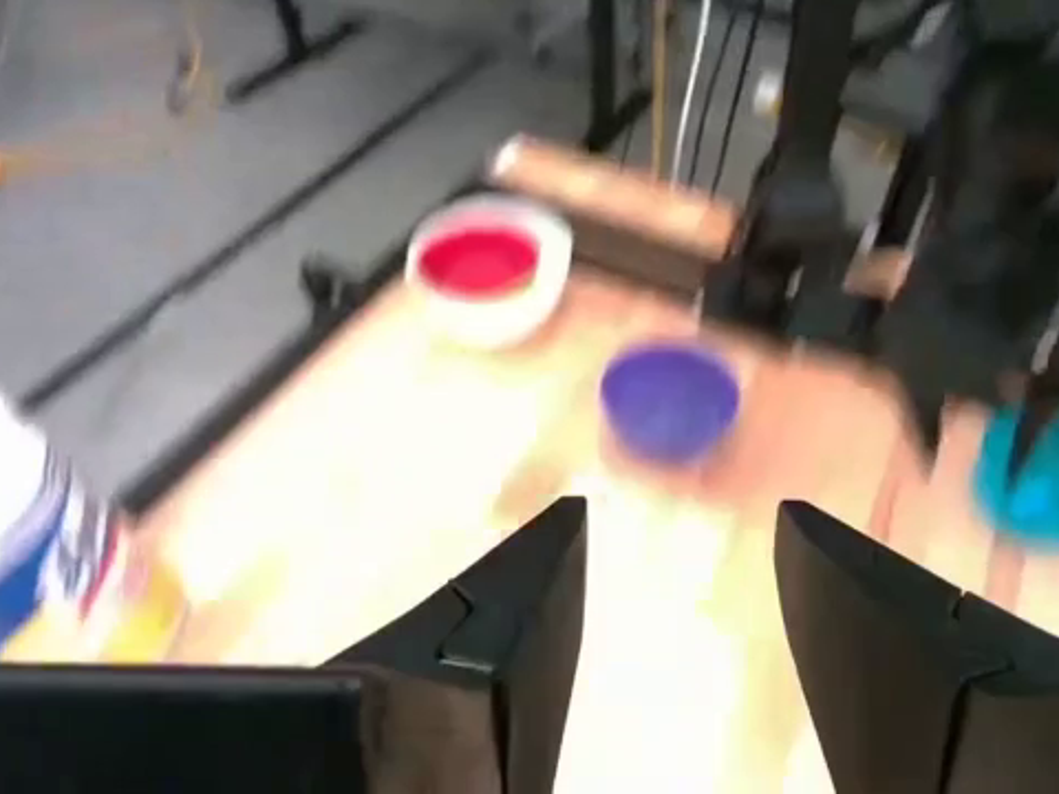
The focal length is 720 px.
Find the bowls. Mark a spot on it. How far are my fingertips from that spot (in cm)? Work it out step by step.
Where the fingertips would meet: at (679, 529), depth ≈ 11.0 cm
Bowls: at (671, 402), depth ≈ 60.5 cm
Ahead = object depth − fingertip depth = 60.5 − 11.0 = 49.5 cm
Right of the fingertips ≈ 3.9 cm
Down from the fingertips ≈ -2.1 cm
Total distance = √(ahead² + right² + down²) = √(49.5² + 3.9² + (-2.1)²) = 49.7 cm
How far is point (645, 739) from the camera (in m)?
0.471
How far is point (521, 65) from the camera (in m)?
2.798
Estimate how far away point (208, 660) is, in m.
0.501
